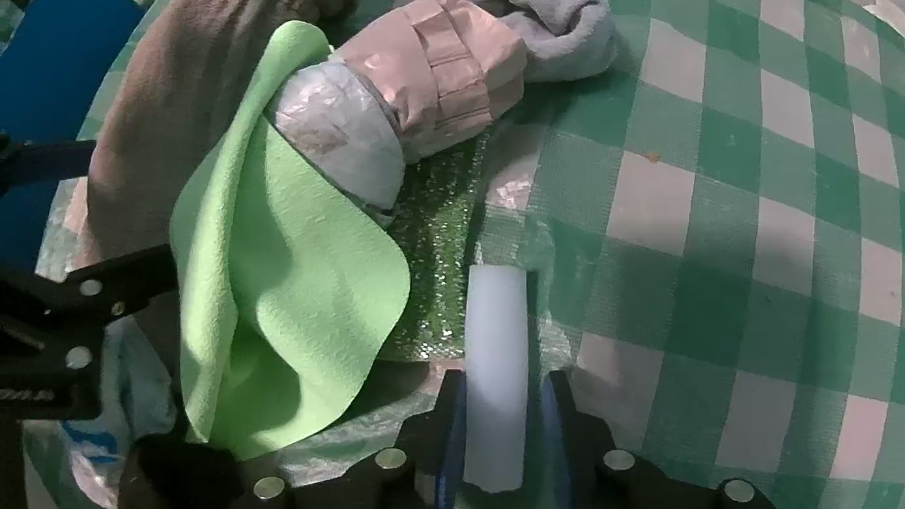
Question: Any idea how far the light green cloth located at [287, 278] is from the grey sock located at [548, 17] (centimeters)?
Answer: ~11.0 cm

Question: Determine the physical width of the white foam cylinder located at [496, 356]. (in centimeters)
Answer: ~1.8 cm

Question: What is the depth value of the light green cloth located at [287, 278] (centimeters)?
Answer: ~9.5 cm

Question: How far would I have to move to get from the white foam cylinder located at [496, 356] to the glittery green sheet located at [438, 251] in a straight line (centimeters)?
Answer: ~3.9 cm

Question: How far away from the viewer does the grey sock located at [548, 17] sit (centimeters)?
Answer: ~10.7 cm

